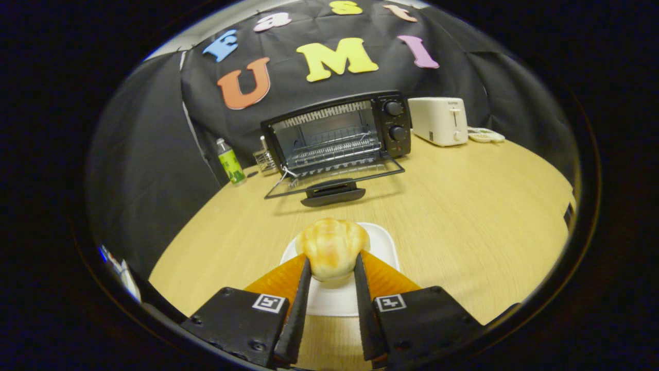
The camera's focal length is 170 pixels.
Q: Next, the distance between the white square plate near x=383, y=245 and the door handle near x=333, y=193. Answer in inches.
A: approx 5.3 in
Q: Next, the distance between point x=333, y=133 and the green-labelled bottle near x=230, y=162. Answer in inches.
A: approx 15.4 in
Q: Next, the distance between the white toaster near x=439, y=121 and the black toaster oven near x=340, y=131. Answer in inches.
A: approx 13.5 in
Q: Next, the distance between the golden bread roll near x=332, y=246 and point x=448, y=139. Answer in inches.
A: approx 17.8 in
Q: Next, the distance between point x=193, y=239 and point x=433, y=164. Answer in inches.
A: approx 24.9 in
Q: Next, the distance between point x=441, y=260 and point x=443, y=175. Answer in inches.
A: approx 8.2 in
